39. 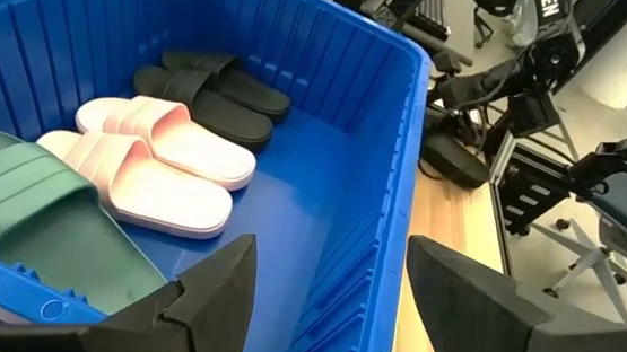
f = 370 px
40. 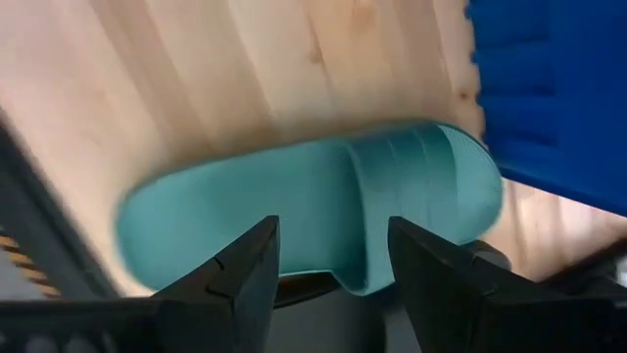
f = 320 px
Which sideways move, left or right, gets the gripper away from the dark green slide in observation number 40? left
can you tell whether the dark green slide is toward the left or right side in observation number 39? left
